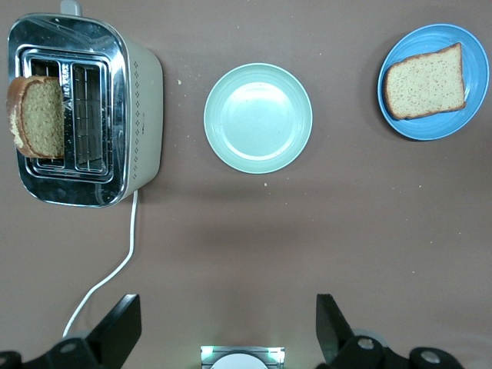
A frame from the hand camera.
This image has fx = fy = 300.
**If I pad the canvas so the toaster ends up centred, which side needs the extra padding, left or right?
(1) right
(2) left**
2

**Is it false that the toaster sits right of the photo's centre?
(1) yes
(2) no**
1

